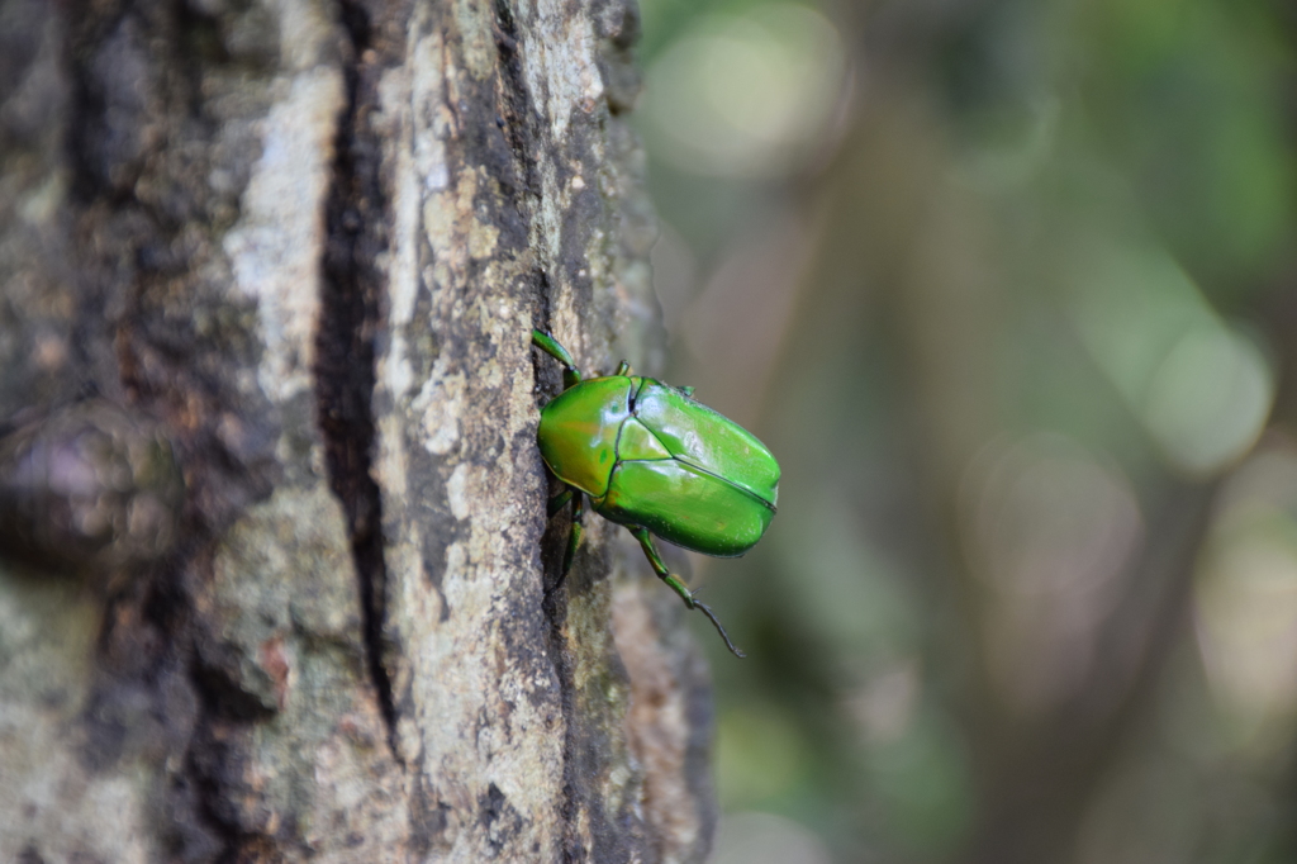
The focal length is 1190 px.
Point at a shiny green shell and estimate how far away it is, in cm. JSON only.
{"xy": [661, 464], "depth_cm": 10.7}
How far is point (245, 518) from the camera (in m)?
0.08
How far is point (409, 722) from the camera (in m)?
0.09
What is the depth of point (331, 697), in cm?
8.6
